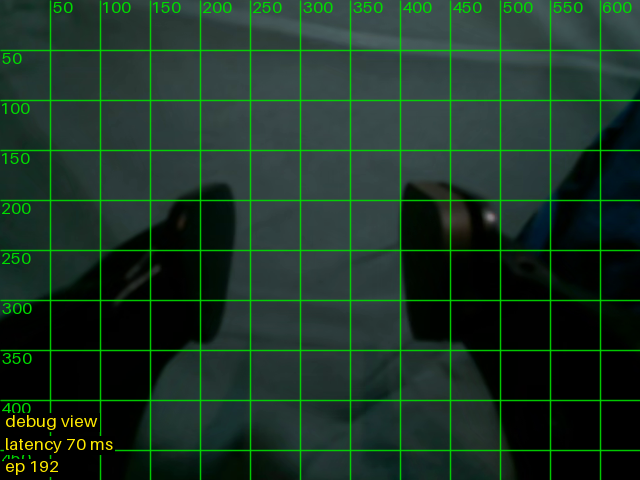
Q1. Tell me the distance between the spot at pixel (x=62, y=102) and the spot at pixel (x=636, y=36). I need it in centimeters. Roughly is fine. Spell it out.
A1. thirty-three centimetres

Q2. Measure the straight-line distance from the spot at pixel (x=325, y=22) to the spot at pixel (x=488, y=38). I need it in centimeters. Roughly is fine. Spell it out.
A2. nine centimetres

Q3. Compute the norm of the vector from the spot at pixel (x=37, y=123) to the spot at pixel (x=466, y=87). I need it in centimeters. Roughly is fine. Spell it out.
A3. twenty-two centimetres

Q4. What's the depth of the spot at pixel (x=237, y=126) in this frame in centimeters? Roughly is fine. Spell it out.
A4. eighteen centimetres

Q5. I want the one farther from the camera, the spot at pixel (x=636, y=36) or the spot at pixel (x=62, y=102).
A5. the spot at pixel (x=636, y=36)

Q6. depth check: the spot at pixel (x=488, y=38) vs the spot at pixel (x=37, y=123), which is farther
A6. the spot at pixel (x=488, y=38)

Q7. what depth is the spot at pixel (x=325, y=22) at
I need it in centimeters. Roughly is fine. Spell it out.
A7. nineteen centimetres

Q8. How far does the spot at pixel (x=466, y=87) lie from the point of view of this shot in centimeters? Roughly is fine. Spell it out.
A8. twenty centimetres

